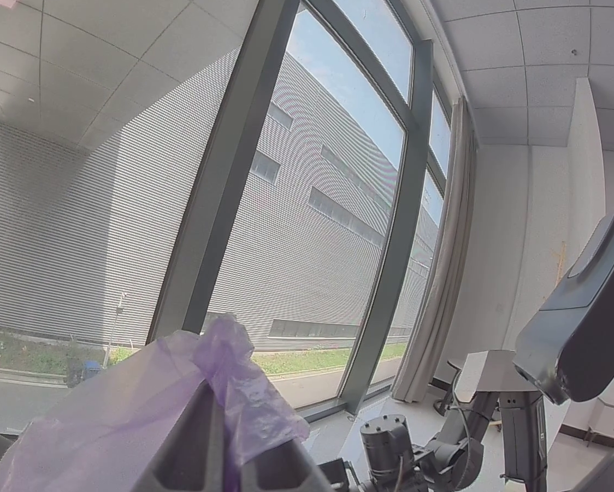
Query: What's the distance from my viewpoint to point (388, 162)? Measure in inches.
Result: Approximately 72.3 inches.
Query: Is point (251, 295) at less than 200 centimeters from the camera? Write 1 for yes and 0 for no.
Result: 1
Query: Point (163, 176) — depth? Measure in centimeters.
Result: Looks like 73.6 centimeters.
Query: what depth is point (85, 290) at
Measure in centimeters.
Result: Somewhere near 60.7 centimeters.
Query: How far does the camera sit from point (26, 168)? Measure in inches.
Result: Roughly 17.2 inches from the viewpoint.
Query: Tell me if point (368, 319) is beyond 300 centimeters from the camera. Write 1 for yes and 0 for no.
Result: 0
